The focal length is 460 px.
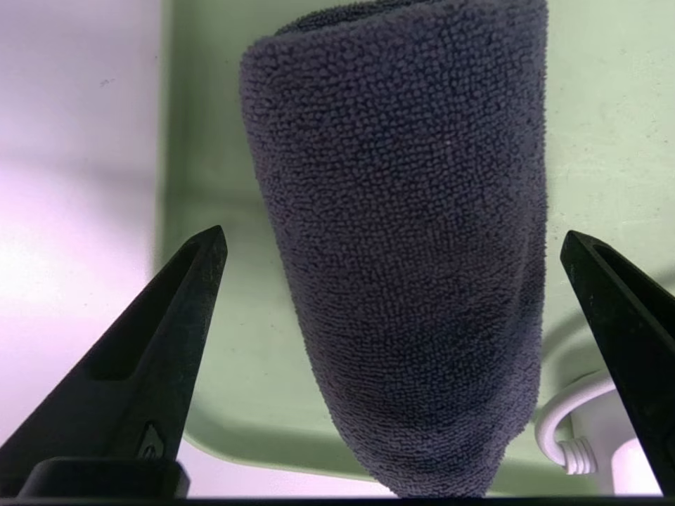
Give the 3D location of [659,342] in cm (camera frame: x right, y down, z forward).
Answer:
(5.8, 1.6, 7.8)

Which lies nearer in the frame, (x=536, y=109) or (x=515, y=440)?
(x=536, y=109)

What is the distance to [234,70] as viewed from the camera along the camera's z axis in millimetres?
123

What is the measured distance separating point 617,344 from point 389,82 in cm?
7.2

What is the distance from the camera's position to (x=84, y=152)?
0.14 m

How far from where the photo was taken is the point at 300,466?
0.549 feet

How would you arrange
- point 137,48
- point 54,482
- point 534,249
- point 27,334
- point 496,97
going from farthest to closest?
point 27,334 → point 137,48 → point 534,249 → point 496,97 → point 54,482

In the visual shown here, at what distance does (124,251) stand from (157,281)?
0.188 ft

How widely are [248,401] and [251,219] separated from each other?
0.07 meters

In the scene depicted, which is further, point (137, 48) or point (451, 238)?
point (137, 48)

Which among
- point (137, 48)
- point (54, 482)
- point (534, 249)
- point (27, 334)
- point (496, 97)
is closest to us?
point (54, 482)

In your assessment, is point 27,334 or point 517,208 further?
point 27,334

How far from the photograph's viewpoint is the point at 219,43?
0.393 ft

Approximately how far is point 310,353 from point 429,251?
0.04 metres

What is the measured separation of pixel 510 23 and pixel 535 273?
0.06m

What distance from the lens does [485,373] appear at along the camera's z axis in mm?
102

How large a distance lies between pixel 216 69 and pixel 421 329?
0.09m

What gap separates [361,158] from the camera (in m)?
0.08

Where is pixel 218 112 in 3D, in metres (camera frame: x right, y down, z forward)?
(-0.033, -0.039, 0.127)

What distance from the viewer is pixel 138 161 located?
0.14 meters

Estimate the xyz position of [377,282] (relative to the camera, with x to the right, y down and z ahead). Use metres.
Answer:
(0.008, 0.006, 0.089)

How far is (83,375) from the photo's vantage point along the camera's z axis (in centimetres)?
7.5

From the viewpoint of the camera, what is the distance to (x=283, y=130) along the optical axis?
0.08 m
